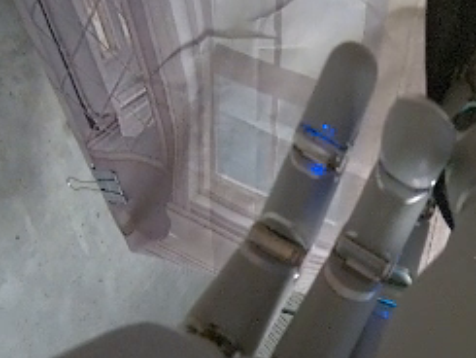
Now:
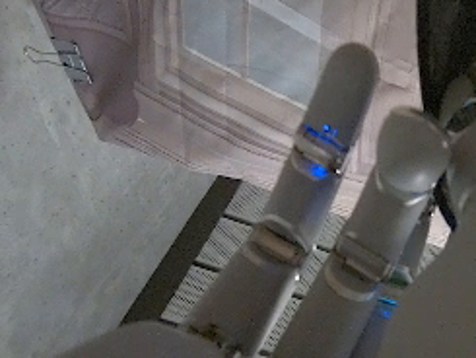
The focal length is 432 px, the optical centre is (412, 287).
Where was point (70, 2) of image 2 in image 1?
[112, 140]
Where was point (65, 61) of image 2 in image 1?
[103, 187]
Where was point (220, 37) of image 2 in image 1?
[250, 165]
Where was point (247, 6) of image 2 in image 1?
[276, 140]
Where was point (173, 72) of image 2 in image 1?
[205, 194]
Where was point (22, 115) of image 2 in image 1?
[58, 233]
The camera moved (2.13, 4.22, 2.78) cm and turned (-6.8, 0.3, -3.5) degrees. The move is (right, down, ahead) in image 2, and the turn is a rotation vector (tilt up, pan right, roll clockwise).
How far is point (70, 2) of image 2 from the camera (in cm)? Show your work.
Match in image 1: (112, 140)
Lens distortion: small, but non-square pixels can throw off triangulation
Estimated depth ~ 51.3 cm
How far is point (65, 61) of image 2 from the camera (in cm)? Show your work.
Match in image 1: (103, 187)
Lens distortion: small, but non-square pixels can throw off triangulation
Estimated depth ~ 57.0 cm
